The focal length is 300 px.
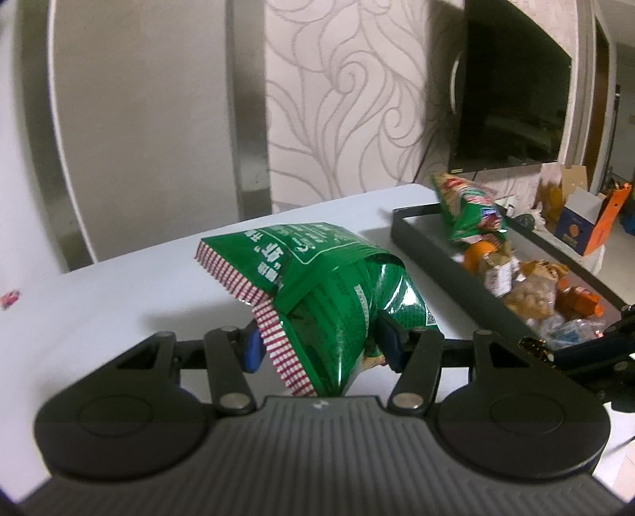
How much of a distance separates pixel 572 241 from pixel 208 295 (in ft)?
4.946

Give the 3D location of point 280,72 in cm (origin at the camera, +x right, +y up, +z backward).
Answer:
(-7.2, 30.2, -45.0)

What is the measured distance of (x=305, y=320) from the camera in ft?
0.353

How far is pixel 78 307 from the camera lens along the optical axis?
243 millimetres

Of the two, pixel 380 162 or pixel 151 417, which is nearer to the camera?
pixel 151 417

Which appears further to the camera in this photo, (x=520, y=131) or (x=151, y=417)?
(x=520, y=131)

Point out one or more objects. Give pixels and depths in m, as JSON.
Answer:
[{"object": "bench", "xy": [119, 293], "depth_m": 0.272}, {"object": "green bag", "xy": [317, 285], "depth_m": 0.114}]

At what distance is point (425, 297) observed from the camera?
28.5cm

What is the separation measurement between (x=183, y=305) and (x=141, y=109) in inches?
11.32

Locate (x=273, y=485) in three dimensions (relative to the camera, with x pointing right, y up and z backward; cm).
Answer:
(-0.8, -4.0, -3.6)

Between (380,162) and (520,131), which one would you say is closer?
(380,162)

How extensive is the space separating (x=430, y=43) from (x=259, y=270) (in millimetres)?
709

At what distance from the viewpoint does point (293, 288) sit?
0.380 ft

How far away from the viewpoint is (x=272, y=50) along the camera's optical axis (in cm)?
42.3

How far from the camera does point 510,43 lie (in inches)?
21.62

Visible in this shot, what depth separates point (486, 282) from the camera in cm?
24.7

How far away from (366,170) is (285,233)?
54.6 cm

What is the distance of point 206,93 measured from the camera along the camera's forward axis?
0.368 m
